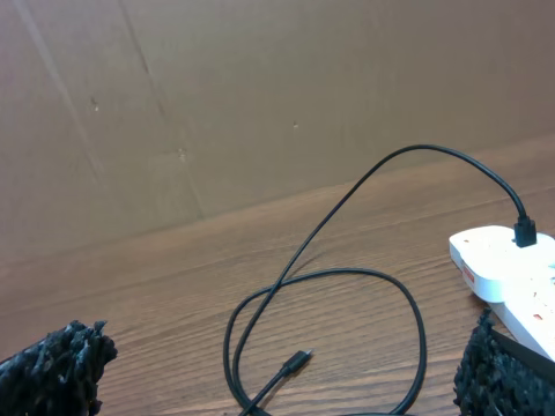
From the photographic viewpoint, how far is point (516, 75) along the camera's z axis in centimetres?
55.7

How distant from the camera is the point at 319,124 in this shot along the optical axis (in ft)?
1.944

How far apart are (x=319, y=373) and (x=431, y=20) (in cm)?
49.7

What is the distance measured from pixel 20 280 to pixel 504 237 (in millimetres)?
712

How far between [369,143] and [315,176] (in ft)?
0.336

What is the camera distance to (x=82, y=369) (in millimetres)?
86

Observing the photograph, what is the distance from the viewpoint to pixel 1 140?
1.996 feet

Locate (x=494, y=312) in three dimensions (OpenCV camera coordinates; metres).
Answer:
(0.183, 0.088, 0.310)

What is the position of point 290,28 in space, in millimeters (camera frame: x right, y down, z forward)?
(19, -258, 535)

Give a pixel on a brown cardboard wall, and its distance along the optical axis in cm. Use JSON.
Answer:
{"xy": [267, 105], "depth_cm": 58.1}

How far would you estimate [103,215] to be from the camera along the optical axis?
26.09 inches

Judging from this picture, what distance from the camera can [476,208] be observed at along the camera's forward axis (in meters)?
0.454

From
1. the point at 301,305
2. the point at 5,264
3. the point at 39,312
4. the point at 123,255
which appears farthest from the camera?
the point at 5,264

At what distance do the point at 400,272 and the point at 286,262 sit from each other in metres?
0.139

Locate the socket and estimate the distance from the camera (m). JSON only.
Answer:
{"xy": [549, 290], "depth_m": 0.281}

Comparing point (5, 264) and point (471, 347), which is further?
point (5, 264)

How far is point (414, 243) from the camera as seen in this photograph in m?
0.427

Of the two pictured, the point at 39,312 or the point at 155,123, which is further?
the point at 155,123

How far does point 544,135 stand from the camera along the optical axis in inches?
22.77
